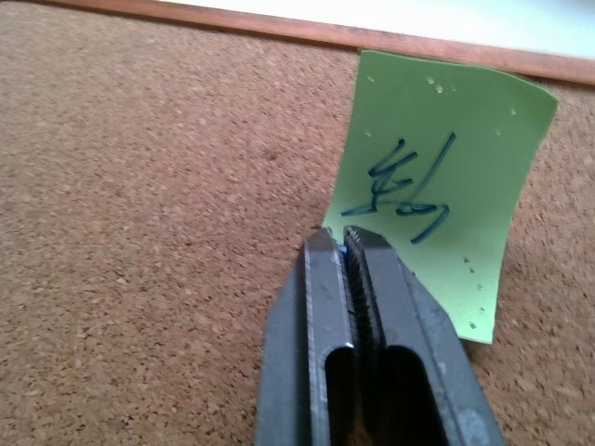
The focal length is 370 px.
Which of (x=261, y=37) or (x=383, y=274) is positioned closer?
(x=383, y=274)

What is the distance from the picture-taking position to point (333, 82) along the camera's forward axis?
0.157 meters

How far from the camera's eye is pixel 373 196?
0.367 feet

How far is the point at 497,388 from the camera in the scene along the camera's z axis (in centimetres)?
8.3

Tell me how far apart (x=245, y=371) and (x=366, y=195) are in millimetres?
61

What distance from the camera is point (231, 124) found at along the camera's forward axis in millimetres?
146

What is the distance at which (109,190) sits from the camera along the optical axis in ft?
0.427

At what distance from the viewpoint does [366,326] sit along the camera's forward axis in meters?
0.065

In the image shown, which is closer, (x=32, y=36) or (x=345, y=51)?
(x=345, y=51)

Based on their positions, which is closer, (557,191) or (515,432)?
(515,432)

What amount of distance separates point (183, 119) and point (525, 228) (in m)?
0.130

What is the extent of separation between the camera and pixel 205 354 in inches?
3.67

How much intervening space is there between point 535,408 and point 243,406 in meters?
0.066

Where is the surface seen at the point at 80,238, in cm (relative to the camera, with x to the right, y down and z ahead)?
(-6.9, 0.5, 11.8)

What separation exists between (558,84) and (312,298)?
5.72 inches

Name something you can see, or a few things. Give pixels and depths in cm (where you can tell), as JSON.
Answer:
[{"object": "green note", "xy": [437, 186], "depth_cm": 10.7}, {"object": "pushpin", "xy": [344, 252]}]

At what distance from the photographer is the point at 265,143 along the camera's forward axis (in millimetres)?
138

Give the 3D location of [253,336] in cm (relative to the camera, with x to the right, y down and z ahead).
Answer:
(-1.0, 2.9, 9.5)
